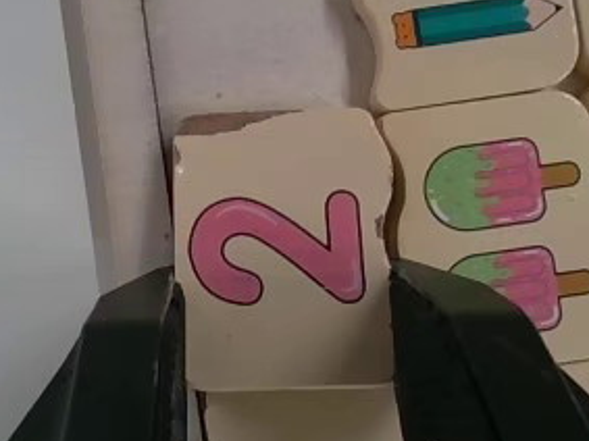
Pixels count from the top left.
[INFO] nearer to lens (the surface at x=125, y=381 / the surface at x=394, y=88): the surface at x=125, y=381
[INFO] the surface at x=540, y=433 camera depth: 0.07m
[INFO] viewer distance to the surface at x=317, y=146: 0.10m
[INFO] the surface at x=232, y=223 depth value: 0.10m
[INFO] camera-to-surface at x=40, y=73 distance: 0.11m
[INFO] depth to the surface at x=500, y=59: 0.11m
